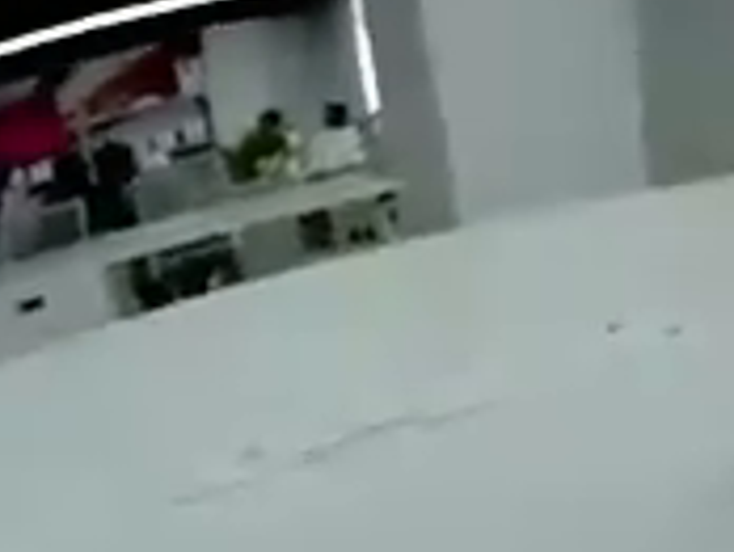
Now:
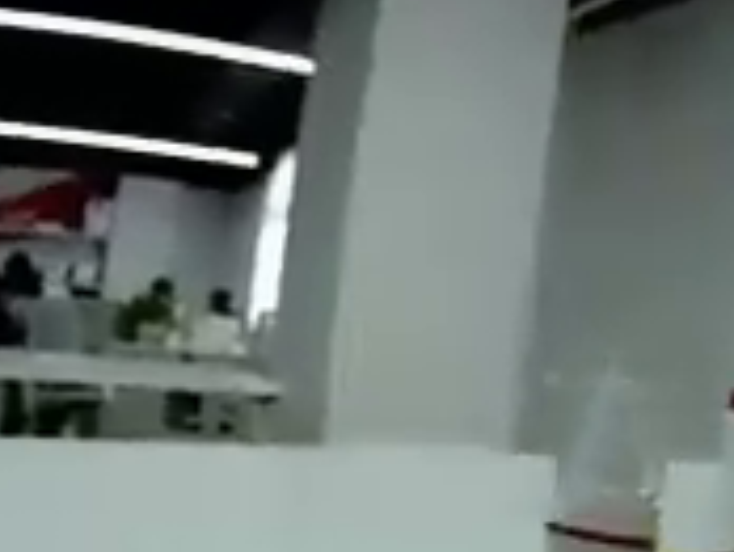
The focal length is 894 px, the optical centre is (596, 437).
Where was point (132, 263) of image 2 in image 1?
[234, 107]
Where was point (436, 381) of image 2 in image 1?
[557, 138]
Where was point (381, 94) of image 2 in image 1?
out of view
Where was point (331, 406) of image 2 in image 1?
[457, 186]
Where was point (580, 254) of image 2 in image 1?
out of view
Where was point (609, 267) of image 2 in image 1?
out of view
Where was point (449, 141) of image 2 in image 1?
out of view
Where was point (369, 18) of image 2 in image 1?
out of view
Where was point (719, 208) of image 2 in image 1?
out of view
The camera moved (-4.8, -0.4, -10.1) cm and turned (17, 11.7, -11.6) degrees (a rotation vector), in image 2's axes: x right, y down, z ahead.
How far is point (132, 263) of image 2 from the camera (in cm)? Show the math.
Match in image 1: (234, 107)
Lens distortion: too large to triangulate
Estimated depth ≈ 450.5 cm
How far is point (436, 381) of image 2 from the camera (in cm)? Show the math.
Match in image 1: (557, 138)
Lens distortion: too large to triangulate
Estimated depth ≈ 289.1 cm
